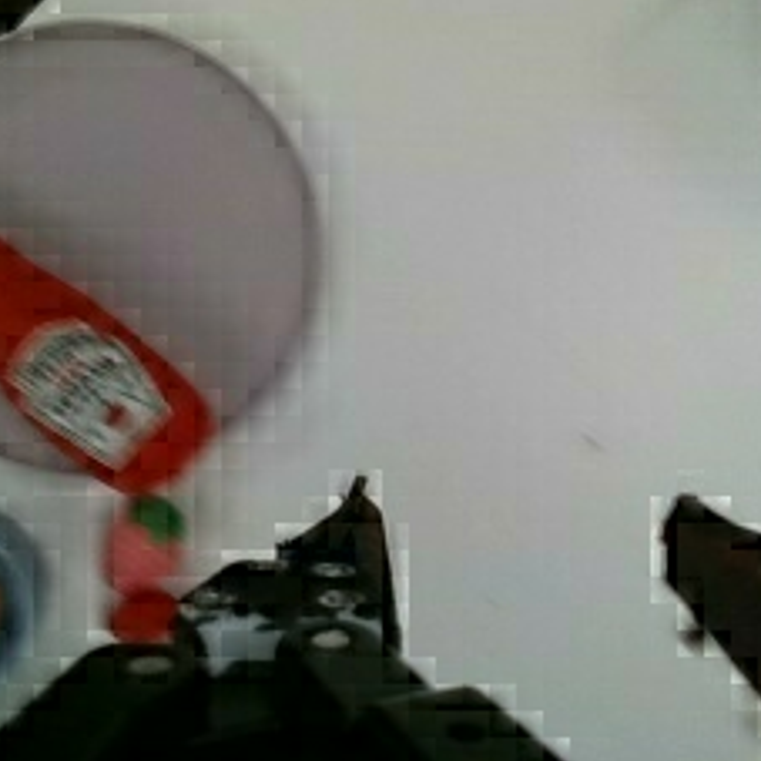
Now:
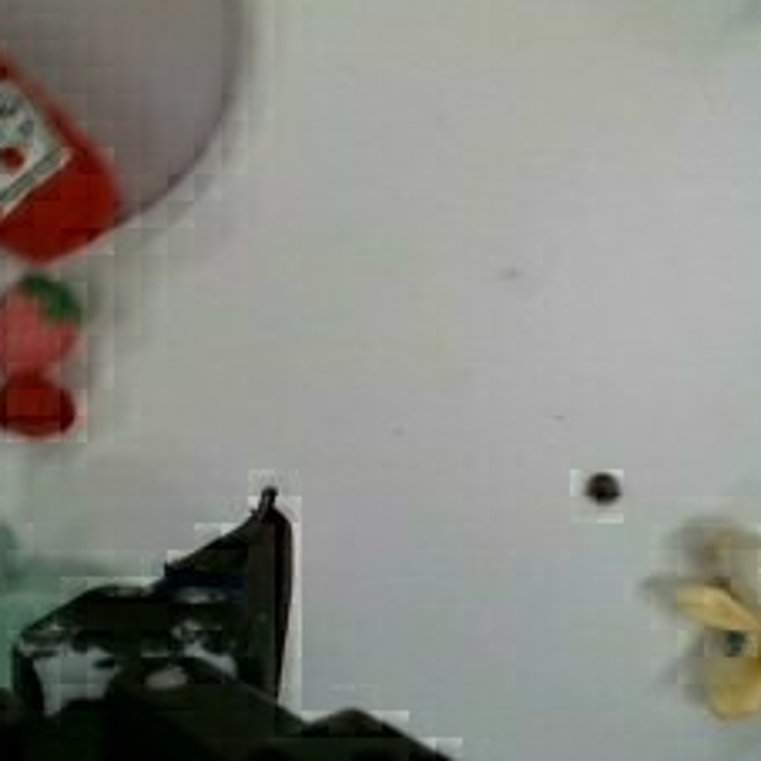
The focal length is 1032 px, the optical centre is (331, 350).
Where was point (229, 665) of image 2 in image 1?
on the gripper
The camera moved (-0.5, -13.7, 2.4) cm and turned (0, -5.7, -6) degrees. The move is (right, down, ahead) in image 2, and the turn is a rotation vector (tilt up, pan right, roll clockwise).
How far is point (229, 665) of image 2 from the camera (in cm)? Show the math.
Same point in image 1: it moves with the camera, so can't triangulate
Depth ≈ 10.8 cm
